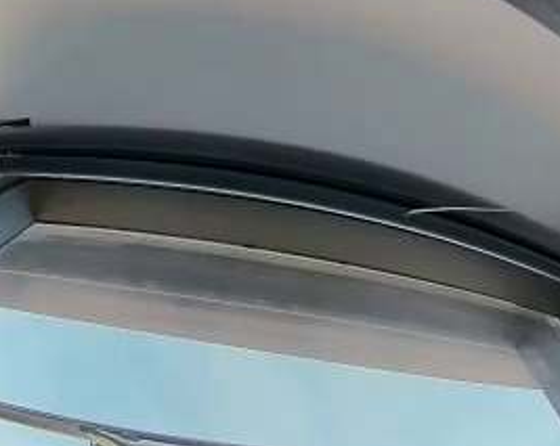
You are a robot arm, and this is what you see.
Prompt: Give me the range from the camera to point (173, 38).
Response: 34.2 cm

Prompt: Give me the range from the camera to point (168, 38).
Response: 34.1 cm

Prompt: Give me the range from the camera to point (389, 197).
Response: 31.8 cm

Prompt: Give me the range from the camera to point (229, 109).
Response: 38.3 cm

